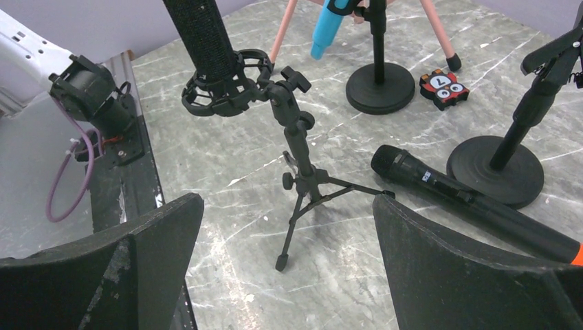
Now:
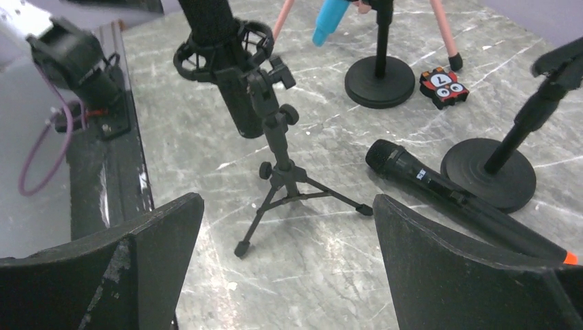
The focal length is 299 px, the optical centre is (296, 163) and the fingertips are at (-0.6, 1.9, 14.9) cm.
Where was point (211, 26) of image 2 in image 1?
[214, 64]
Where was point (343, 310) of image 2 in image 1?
[359, 315]
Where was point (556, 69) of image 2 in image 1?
[545, 66]
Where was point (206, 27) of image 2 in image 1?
[210, 66]
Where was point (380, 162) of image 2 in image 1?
[385, 167]
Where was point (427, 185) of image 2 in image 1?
[433, 186]
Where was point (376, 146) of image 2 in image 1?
[380, 152]
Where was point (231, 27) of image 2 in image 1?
[231, 60]
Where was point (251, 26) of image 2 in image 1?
[250, 50]
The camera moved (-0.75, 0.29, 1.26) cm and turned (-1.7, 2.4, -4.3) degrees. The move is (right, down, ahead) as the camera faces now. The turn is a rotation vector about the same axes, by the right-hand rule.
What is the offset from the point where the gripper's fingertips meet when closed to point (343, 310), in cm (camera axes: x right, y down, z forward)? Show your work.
Match in image 1: (359, 315)
Lens distortion: small
Without the rotation = (359, 315) rotated by (1.7, -2.4, 4.3) degrees = (334, 307)
Shift in x = 334 - 343 = -9 px, too small to triangulate
Depth ≈ 33.0 cm
Right of the camera = (x - centre x) * depth / focal length = (343 - 296) * 33.0 / 299 = 5.2 cm
Down from the camera = (y - centre y) * depth / focal length = (310 - 163) * 33.0 / 299 = 16.2 cm
From the fingertips = (right, down, depth) - fingertips = (5.2, 16.2, 33.0) - (-0.6, 1.9, 14.9) = (5.8, 14.3, 18.1) cm
If I closed now, would that point be between the fingertips? no
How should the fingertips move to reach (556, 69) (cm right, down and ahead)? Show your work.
Match in image 1: (545, 66)
Lens distortion: small
Without the rotation = (545, 66) rotated by (1.7, -2.4, 4.3) degrees = (533, 78)
Shift in x = 533 - 556 = -23 px
Pixels from centre = 533 - 296 = 237 px
Depth = (focal length * move right - pixels from centre * move ahead) / shift = (299 * (-0.75) - 237 * 1.26) / (-23) = (-224.25 - 298.62) / (-23) = -522.87 / (-23) = 22.7 cm
Right of the camera ≈ 20.0 cm
Down from the camera ≈ -7.2 cm
From the fingertips = (right, down, depth) - fingertips = (20.0, -7.2, 22.7) - (-0.6, 1.9, 14.9) = (20.6, -9.1, 7.8) cm
If I closed now, would that point be between the fingertips? no
